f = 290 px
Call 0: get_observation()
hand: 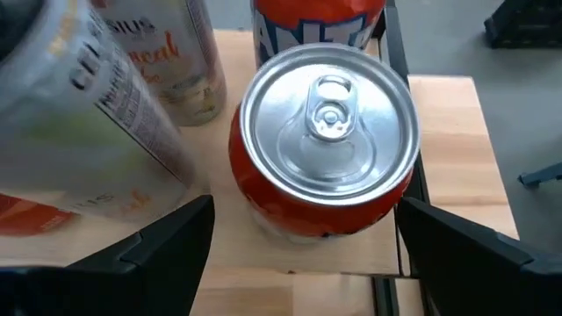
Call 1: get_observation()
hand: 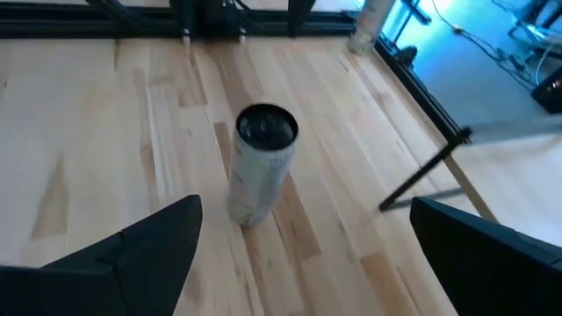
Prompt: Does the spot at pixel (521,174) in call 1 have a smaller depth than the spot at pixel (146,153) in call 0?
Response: no

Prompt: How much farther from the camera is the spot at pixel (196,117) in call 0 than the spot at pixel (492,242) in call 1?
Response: 0.135m

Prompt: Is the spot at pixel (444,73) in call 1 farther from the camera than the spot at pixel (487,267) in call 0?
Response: yes

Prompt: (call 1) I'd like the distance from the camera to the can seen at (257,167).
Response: 0.248m

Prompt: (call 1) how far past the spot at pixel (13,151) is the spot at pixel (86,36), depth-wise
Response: 0.137m

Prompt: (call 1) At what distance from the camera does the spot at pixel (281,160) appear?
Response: 0.248m

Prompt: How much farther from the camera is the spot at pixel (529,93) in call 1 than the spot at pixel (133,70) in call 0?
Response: 2.363m

